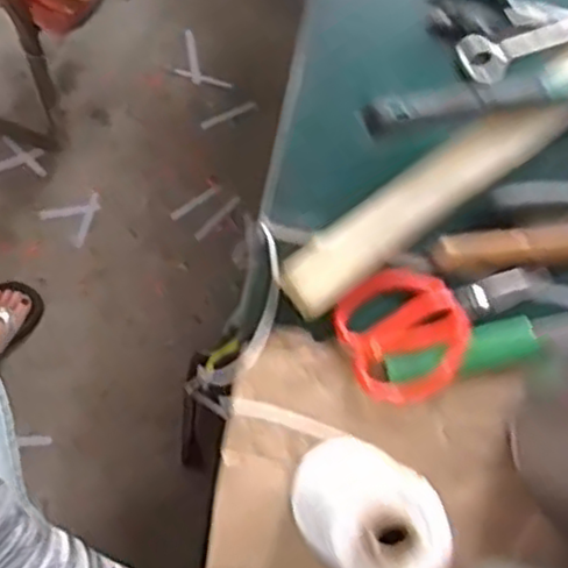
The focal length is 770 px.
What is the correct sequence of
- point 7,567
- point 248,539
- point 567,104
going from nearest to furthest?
point 7,567 < point 248,539 < point 567,104

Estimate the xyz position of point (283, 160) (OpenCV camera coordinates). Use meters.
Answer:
(-0.002, -0.102, 0.642)

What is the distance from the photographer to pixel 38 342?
4.133 ft

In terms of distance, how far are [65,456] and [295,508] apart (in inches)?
30.40

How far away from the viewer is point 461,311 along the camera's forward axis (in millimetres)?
618

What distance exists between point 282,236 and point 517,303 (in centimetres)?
18.5

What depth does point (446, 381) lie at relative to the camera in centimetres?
60.5

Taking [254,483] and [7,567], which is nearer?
[7,567]

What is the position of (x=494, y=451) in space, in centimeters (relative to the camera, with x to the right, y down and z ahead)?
(15.3, 12.5, 62.0)

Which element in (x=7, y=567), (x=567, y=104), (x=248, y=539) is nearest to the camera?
(x=7, y=567)

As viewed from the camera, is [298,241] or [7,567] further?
[298,241]

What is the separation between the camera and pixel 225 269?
1317mm

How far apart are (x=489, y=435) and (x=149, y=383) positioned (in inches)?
30.19

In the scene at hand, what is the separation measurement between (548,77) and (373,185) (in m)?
0.157

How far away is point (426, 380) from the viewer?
60.3 cm

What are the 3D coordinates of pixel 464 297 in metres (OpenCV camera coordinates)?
(0.136, 0.010, 0.629)

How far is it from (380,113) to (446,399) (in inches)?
8.62

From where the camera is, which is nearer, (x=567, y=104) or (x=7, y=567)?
(x=7, y=567)

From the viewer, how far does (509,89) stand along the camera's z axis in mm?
630

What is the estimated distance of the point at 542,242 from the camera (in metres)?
0.636

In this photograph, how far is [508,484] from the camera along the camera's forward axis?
625 mm

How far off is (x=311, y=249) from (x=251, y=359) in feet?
0.312

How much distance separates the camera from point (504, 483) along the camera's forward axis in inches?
24.59
